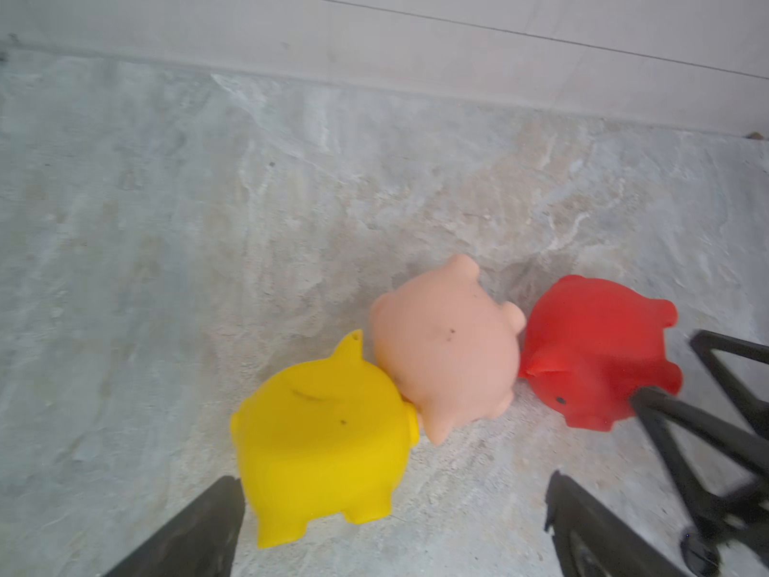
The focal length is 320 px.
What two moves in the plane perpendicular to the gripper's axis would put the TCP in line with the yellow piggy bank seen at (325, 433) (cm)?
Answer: left: 4, then down: 5
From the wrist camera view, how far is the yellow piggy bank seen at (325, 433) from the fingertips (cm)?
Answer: 9
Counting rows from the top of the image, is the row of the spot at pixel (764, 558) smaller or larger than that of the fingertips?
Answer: larger
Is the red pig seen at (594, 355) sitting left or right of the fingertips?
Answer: right
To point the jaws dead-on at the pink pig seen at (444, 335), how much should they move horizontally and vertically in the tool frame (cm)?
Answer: right: 3, then down: 3
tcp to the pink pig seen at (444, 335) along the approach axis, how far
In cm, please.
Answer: 12
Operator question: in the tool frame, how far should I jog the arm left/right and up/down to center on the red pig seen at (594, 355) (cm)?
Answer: right: 15, then down: 6
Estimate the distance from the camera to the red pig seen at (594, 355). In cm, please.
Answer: 24
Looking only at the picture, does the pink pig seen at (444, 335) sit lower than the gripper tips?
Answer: no
